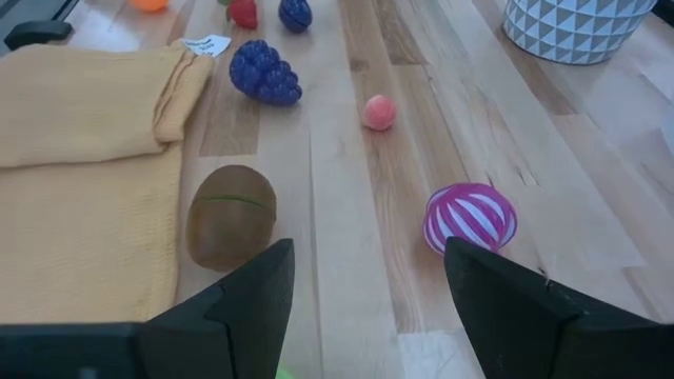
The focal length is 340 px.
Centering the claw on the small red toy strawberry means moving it 11.7 cm left and 10.5 cm up.
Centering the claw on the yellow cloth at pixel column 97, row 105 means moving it 20.5 cm left and 2.5 cm up.
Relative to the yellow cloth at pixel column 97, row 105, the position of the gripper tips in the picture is lower.
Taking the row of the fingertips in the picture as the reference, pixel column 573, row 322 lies below it.
